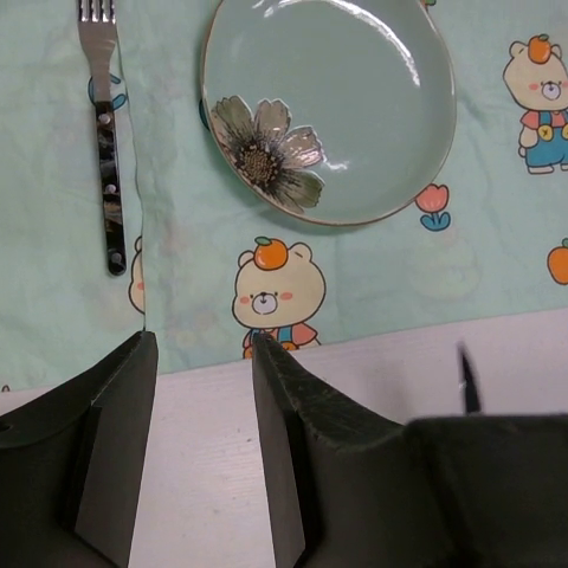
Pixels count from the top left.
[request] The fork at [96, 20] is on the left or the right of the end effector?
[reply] left
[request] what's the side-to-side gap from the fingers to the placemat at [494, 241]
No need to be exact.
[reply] right 24 cm
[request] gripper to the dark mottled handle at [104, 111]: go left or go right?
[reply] left
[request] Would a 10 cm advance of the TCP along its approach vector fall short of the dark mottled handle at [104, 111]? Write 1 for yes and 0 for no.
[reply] 1
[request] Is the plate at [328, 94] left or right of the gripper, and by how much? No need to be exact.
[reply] right 9 cm
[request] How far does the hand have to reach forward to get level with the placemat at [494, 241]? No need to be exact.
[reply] 19 cm
